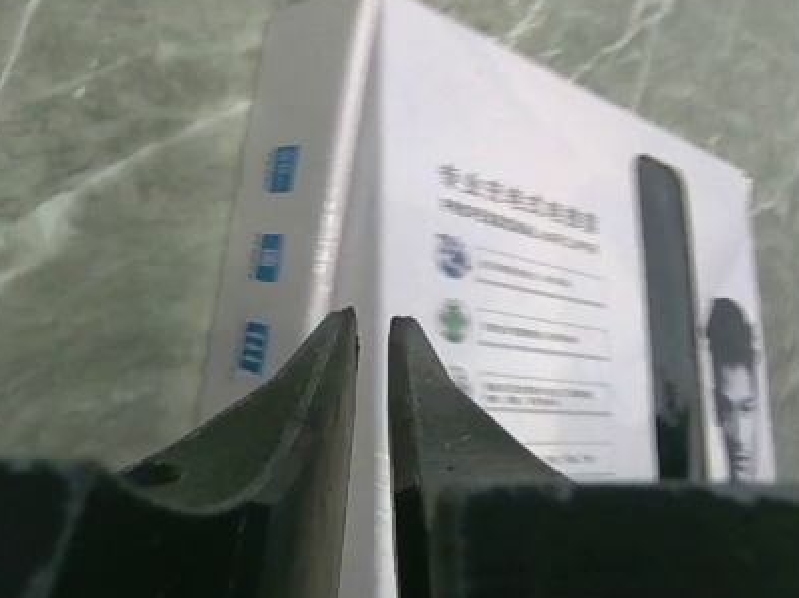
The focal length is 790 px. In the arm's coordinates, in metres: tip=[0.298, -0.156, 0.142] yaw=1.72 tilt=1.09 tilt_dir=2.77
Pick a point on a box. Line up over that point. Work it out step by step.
Box: at (435, 182)
Spot straight below the gripper: (91, 292)
Gap right in the picture ~ 0.078 m
Gap up in the picture ~ 0.036 m
Picture right, in the arm's axes = (cos(yaw), sin(yaw)) = (cos(1.72), sin(1.72)) = (-0.149, 0.989)
Picture up, in the arm's axes = (-sin(yaw), cos(yaw)) = (-0.989, -0.149)
Move = gap right * picture right + gap up * picture up = 0.078 * (-0.149, 0.989) + 0.036 * (-0.989, -0.149) = (-0.047, 0.072) m
Target = tip + move = (0.298, -0.156) + (-0.047, 0.072) = (0.251, -0.084) m
Distance to move = sqrt((-0.047)**2 + 0.072**2) = 0.086 m
Lined up before moving (within 0.02 m)? 0.086 >= 0.02, so no
